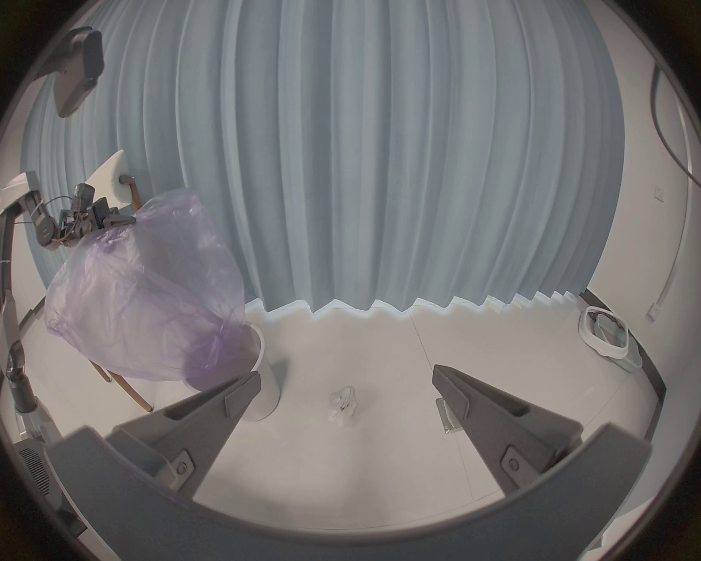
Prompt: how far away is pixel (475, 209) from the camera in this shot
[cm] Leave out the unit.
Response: 55.3

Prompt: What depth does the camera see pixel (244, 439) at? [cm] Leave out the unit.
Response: 39.2

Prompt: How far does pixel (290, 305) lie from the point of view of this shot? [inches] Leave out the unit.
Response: 33.9

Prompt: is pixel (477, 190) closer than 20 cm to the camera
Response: no

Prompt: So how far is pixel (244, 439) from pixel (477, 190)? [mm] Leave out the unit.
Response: 1057

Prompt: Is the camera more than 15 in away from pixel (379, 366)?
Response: yes

